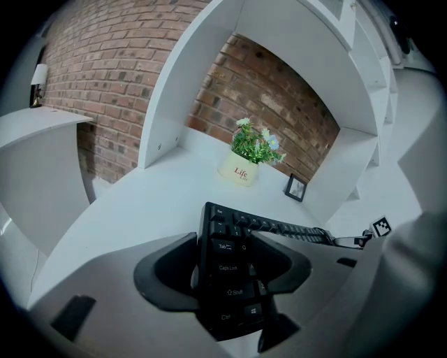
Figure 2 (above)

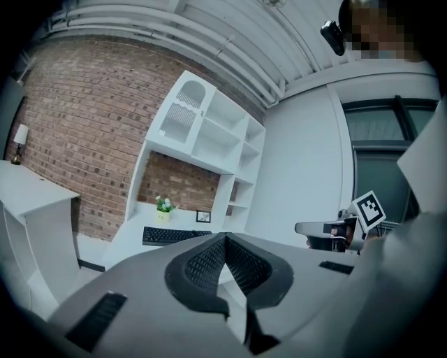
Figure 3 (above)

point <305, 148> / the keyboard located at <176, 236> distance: 56.4 inches
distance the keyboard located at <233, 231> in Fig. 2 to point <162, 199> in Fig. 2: 4.5 inches
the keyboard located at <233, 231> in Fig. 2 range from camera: 4.2 inches
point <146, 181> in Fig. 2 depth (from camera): 6.2 inches
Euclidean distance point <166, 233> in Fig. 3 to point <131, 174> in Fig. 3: 23.7 inches
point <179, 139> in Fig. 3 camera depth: 24.7 inches
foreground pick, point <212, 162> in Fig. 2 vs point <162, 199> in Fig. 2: point <162, 199> in Fig. 2
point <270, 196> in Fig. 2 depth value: 14.5 inches
